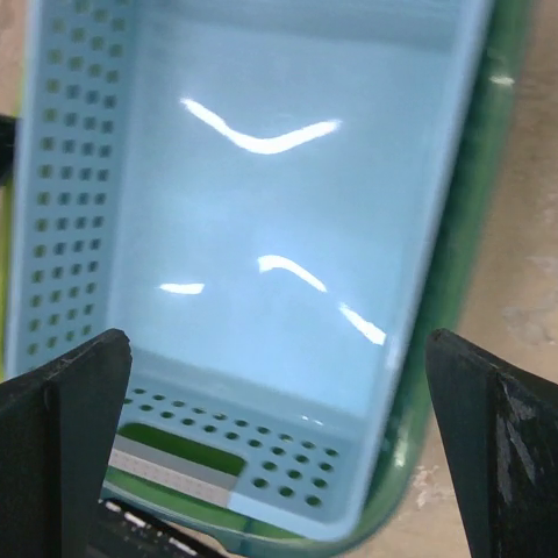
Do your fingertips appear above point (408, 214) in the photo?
no
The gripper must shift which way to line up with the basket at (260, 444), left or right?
left
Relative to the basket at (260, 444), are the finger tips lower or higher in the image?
higher
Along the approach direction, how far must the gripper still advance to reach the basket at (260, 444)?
roughly 3.4 centimetres
